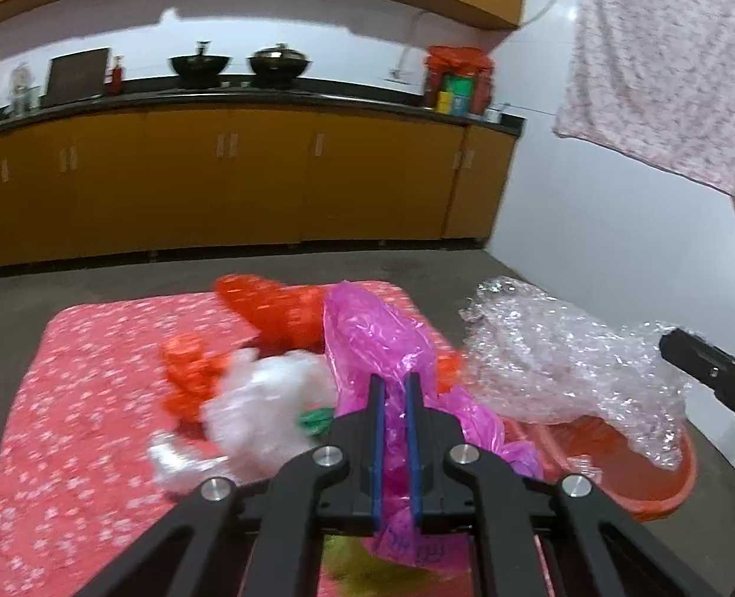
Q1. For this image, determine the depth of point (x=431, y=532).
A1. 7 cm.

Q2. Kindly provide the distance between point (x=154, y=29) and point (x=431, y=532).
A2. 228 cm.

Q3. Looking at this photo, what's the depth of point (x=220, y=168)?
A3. 141 cm.

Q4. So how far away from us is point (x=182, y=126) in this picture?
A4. 125 cm.

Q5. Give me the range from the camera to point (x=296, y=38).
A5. 163 cm.

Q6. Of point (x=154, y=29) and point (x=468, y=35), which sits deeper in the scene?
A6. Point (x=468, y=35).

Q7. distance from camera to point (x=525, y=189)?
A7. 185 cm.

